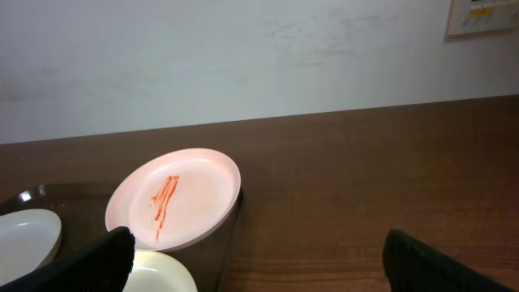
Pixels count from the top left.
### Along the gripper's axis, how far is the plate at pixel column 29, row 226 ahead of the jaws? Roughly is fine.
9 in.

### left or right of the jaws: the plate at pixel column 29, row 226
Left, no doubt.

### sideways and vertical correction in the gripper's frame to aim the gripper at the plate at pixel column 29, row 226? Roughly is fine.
Go 13 in to the left and 8 in down.

